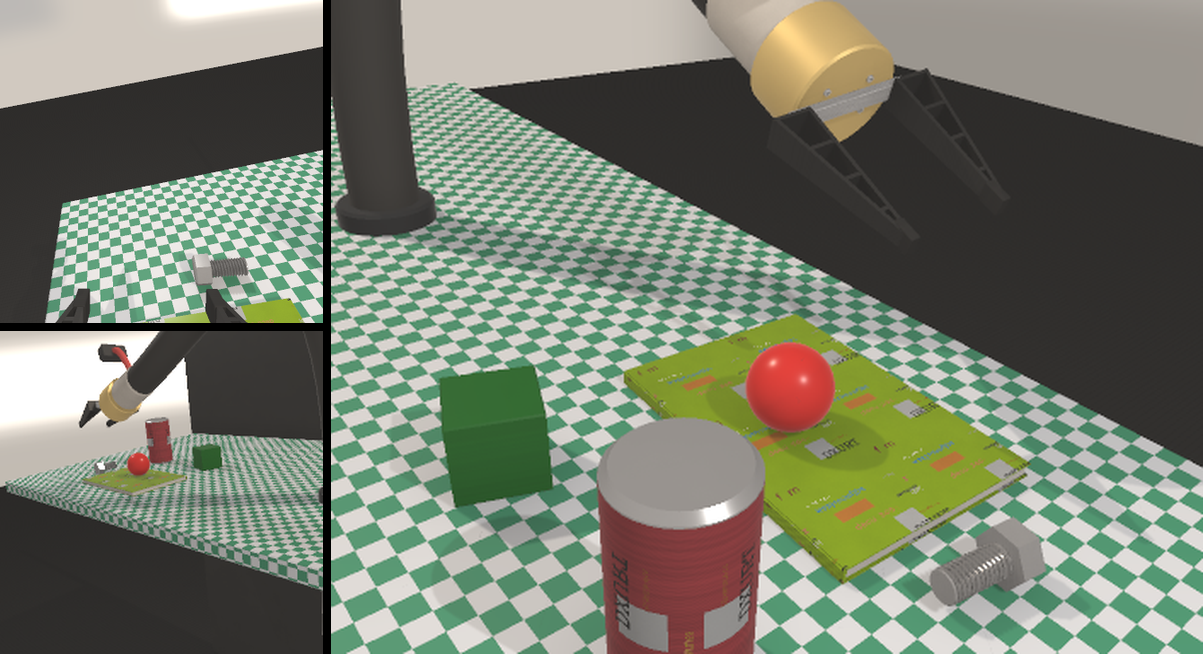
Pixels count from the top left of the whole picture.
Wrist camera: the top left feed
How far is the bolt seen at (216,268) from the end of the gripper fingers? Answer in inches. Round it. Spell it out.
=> seven inches
